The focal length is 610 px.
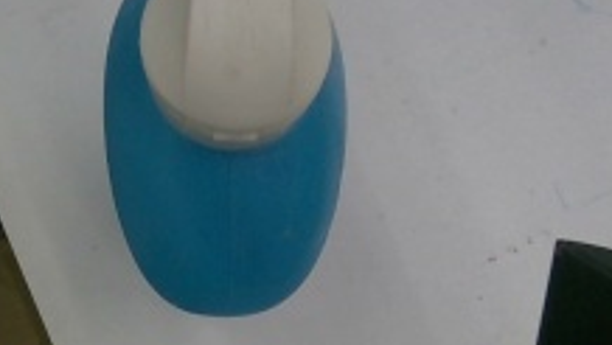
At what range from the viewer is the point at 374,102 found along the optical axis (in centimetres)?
31.4

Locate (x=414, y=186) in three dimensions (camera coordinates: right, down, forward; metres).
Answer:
(0.051, 0.007, 0.310)

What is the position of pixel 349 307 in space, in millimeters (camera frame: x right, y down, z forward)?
(20, 64, 294)

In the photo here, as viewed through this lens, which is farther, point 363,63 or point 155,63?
point 363,63

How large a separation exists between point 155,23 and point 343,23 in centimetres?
22.6

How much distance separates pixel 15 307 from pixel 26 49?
200 millimetres

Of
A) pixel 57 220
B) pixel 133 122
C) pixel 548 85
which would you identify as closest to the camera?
pixel 133 122

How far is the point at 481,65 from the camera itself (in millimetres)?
328

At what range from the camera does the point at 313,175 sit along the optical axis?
0.417 ft

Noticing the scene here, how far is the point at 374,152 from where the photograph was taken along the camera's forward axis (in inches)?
12.19

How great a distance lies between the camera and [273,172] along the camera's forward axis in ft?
0.40

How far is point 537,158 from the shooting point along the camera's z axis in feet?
1.06

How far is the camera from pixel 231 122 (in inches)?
4.07

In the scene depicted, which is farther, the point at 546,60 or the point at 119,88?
the point at 546,60

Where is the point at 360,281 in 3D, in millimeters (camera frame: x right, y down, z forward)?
(25, 53, 297)

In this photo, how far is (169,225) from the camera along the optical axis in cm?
12.4

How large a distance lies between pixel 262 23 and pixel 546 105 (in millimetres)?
264

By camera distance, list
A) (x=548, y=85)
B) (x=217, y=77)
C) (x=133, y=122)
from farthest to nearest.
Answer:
(x=548, y=85) > (x=133, y=122) > (x=217, y=77)

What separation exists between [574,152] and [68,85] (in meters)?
0.25

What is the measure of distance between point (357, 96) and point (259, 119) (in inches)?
8.40

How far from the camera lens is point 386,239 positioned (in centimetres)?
30.3
